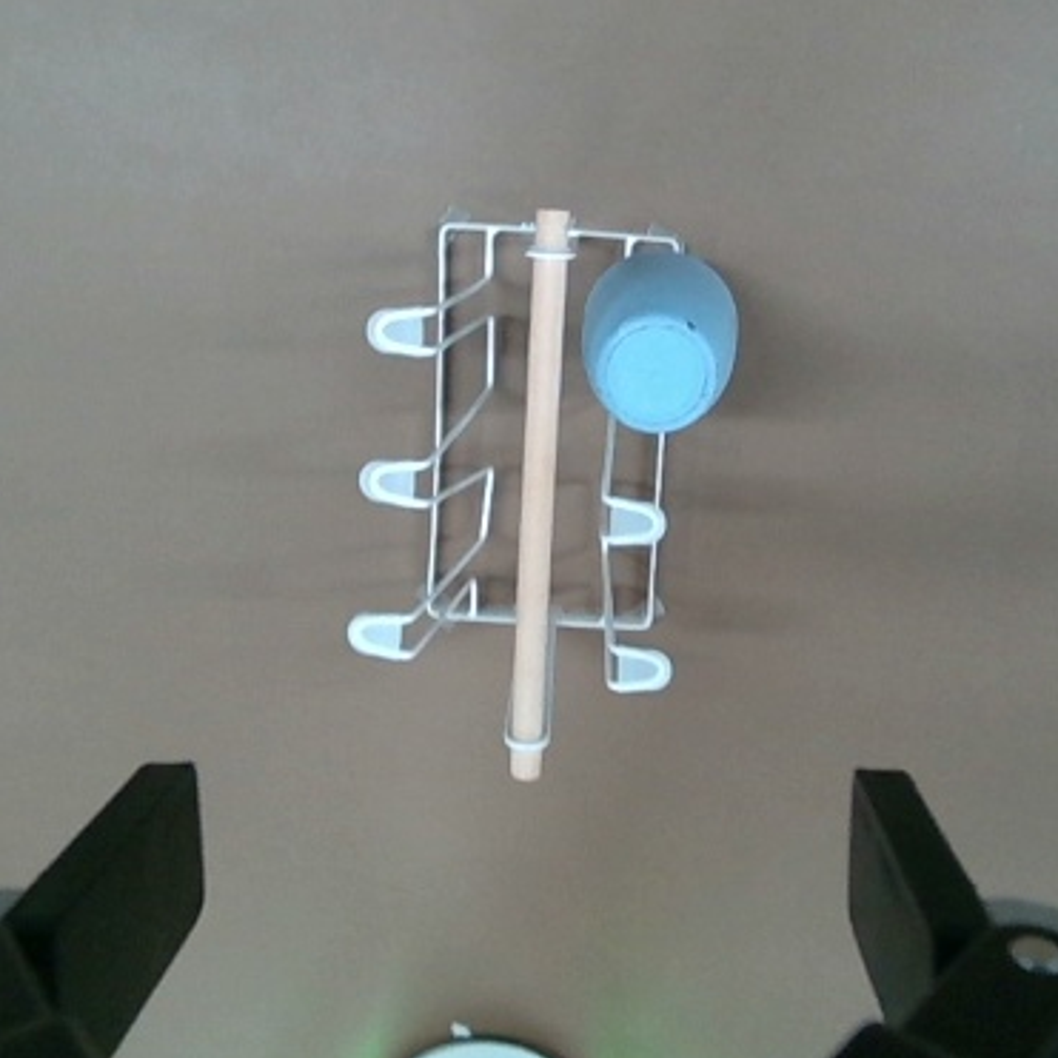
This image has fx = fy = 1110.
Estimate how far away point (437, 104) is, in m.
0.608
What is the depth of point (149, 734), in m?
0.682
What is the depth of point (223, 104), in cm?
60.9
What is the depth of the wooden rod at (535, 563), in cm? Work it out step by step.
Actual size ≈ 24.9 cm
Edges: (526, 780), (551, 213)
Apparent size = √((551 - 526)² + (780 - 213)²) = 568 px
Distance from the camera = focal length · actual size / apparent size = 1110 · 24.9 / 568 = 48.7 cm
